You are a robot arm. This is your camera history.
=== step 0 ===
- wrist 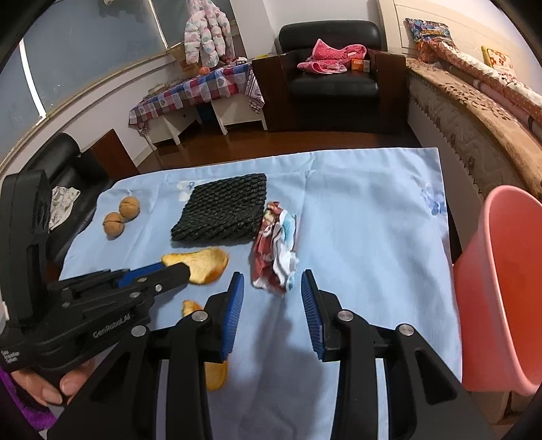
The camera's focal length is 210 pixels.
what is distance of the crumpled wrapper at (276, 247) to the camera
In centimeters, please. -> 15.4cm.
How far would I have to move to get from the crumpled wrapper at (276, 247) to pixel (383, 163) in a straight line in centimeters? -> 15.8cm.
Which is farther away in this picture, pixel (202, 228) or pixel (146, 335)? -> Pixel (202, 228).
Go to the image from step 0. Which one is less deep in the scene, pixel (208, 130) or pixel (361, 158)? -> Pixel (361, 158).
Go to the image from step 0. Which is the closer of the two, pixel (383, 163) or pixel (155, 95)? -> Pixel (383, 163).
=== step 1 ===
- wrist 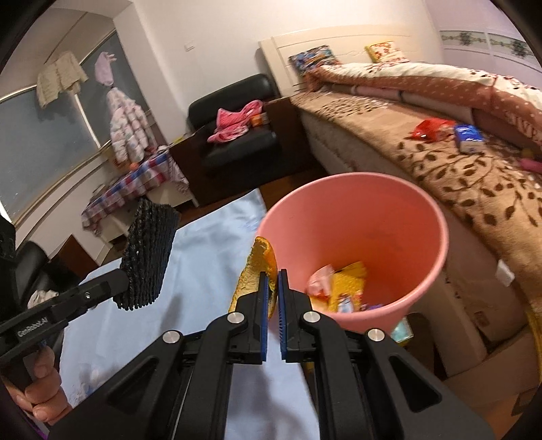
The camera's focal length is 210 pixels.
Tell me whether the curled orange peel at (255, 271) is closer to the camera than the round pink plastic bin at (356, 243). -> Yep.
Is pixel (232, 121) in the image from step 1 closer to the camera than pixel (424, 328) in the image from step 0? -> Nope.
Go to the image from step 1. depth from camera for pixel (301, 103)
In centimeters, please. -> 115.5cm.
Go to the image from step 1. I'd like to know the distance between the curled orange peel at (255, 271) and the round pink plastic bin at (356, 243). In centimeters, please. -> 27.8cm.
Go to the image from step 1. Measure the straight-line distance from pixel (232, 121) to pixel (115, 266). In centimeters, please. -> 142.7cm.
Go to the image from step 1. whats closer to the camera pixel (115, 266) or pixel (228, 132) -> Pixel (115, 266).
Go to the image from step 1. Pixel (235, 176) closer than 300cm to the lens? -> Yep.
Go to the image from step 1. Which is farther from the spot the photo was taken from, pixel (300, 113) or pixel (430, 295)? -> Pixel (300, 113).
